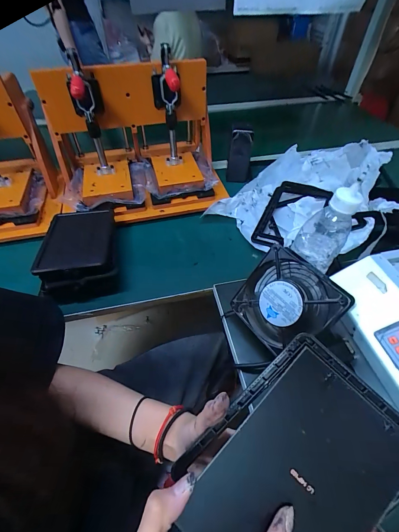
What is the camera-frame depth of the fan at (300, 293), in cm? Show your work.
Opposite edges: (254, 268), (330, 327)
Physical size parallel to the image plane ≈ 13.4 cm
Size in the image = √((330 − 254)² + (327 − 268)²) = 96 px
Focal length ≈ 260 px
Depth = focal length × physical size ÷ size in the image = 260 × 13.4 ÷ 96 = 36.3 cm
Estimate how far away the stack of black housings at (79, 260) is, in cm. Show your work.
Opposite edges: (61, 213), (61, 300)
Physical size parallel to the image plane ≈ 16.3 cm
Size in the image = 300 − 213 = 87 px
Depth = focal length × physical size ÷ size in the image = 260 × 16.3 ÷ 87 = 48.7 cm
